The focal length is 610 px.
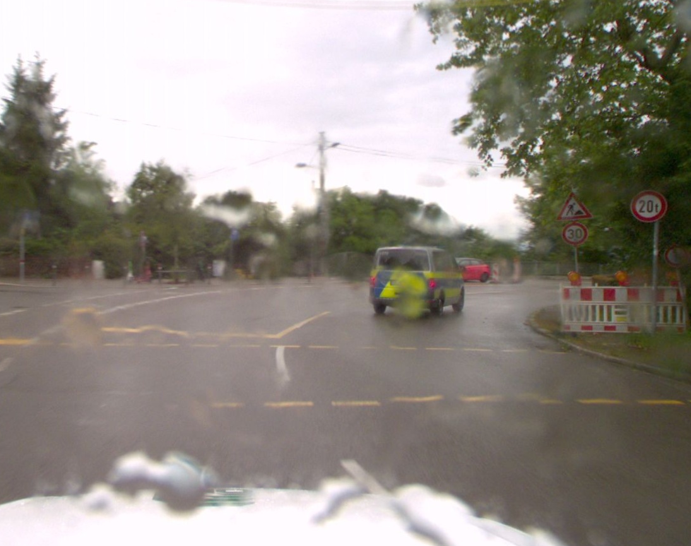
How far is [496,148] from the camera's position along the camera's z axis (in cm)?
1592

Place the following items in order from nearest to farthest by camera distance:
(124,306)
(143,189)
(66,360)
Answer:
(66,360), (124,306), (143,189)

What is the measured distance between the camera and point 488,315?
65.6ft

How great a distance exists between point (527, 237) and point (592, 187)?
41429mm

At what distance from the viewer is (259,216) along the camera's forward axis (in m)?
39.8

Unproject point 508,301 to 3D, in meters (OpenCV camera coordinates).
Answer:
(6.02, 1.09, 26.74)

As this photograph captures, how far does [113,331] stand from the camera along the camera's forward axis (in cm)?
1141

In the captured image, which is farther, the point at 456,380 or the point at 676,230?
the point at 676,230

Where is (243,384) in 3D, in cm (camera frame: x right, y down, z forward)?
(-127, 132, 730)

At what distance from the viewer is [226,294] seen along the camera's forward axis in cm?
2266

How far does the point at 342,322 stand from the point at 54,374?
29.5 ft

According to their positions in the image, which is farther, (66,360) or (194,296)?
(194,296)

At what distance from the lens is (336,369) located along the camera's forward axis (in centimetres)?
877

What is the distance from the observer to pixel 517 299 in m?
28.1

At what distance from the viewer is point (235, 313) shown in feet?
52.9

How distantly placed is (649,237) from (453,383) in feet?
34.3

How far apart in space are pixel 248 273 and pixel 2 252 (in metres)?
15.7

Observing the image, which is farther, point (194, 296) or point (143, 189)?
point (143, 189)

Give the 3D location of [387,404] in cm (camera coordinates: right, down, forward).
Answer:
(35, 138, 682)

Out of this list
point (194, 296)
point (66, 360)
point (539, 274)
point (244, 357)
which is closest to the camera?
point (66, 360)

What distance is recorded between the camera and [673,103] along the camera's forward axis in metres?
14.2

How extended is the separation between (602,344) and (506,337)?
75.0 inches

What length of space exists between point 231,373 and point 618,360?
6.50 m
